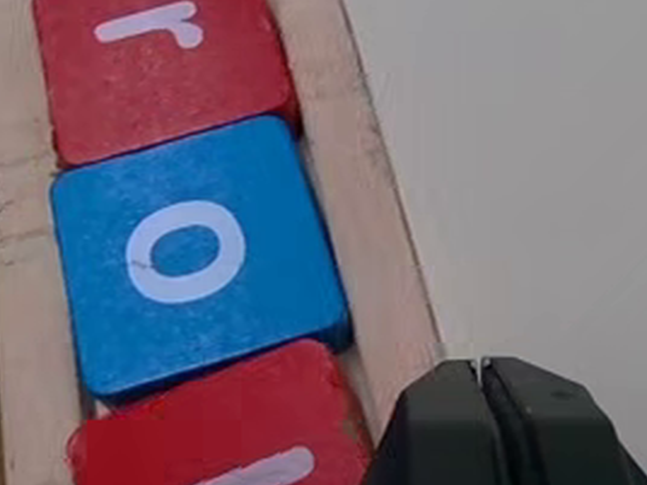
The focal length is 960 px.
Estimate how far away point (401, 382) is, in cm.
11.2
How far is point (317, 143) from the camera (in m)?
0.127
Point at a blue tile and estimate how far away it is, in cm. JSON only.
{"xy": [194, 249], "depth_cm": 11.7}
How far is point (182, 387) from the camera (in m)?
0.109
